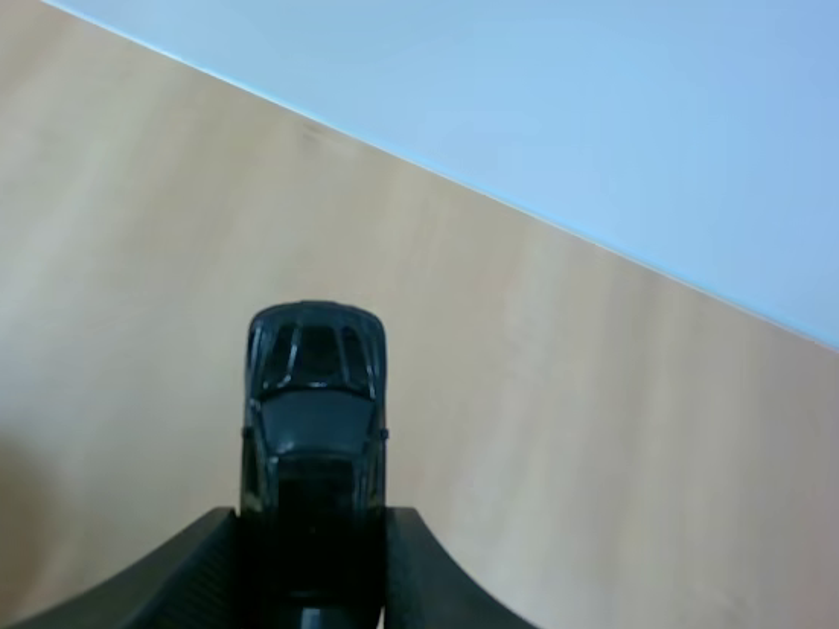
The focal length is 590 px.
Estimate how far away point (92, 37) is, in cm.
30.8
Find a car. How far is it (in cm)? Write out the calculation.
Location: (317, 413)
Edges: (243, 481), (384, 485)
Size in the image = sqrt((384 - 243)**2 + (485 - 481)**2) = 141 px
Physical size ~ 2.6 cm
Distance = focal length * physical size / size in the image = 590 * 2.6 / 141 = 10.9 cm
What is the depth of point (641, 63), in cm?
23.4
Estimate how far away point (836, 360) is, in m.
0.338
